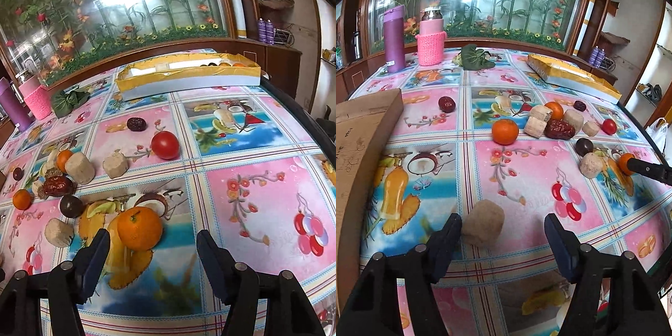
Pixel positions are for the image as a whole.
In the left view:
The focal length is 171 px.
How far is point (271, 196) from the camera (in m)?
0.13
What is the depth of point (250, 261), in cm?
10.5
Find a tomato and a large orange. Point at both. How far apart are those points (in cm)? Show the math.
Tomato: at (165, 144), depth ~ 17.3 cm
Large orange: at (140, 228), depth ~ 12.0 cm
Gap in the image plane ~ 7.7 cm
Depth gap = 17.3 - 12.0 = 5.3 cm
Total distance = sqrt(gap in the image plane**2 + depth gap**2) = sqrt(7.7**2 + 5.3**2) = 9.3 cm
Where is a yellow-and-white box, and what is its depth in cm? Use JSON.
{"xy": [188, 72], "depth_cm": 24.9}
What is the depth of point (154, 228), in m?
0.12
